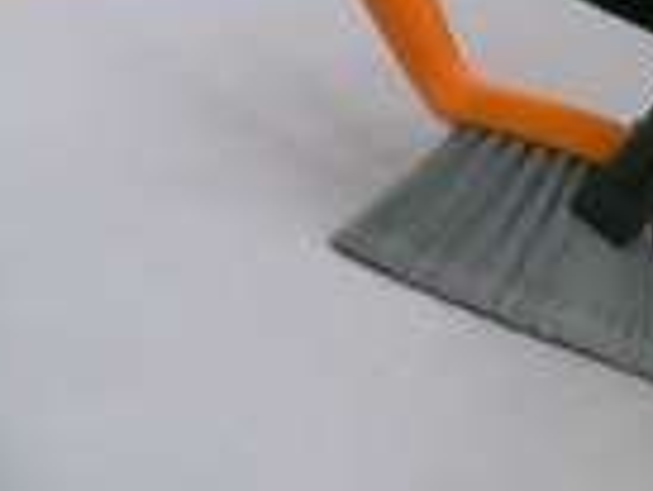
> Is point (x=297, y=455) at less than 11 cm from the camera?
no
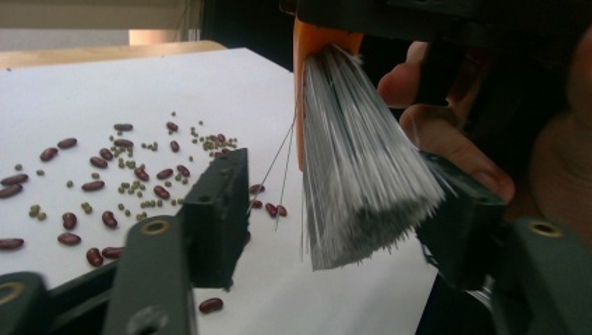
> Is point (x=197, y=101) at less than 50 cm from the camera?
yes
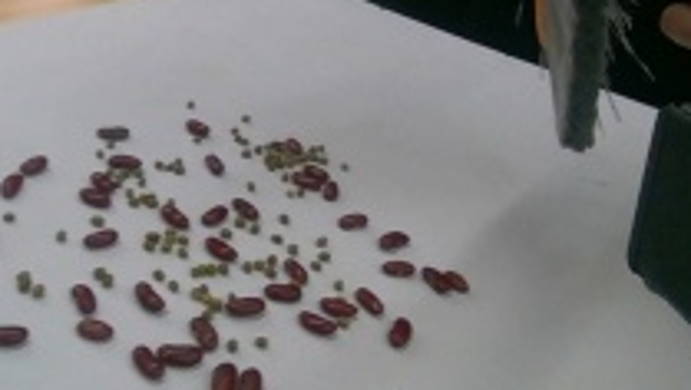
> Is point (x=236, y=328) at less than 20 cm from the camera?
no
